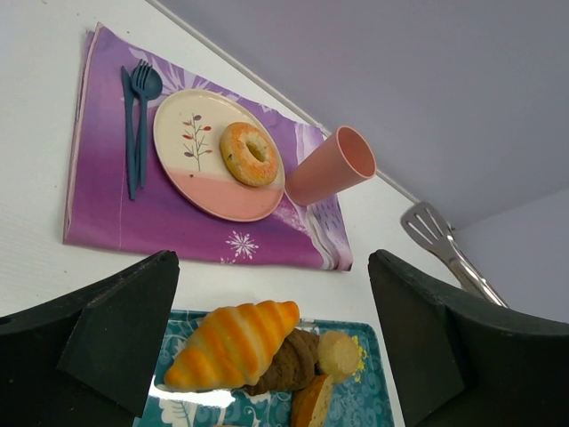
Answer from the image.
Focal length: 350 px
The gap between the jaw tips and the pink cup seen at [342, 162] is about 34.5 cm.
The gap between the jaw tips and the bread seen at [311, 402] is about 29.9 cm.
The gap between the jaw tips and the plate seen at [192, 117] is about 38.5 cm.
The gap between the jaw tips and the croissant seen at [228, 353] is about 20.8 cm.
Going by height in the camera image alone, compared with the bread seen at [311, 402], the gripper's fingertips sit higher.
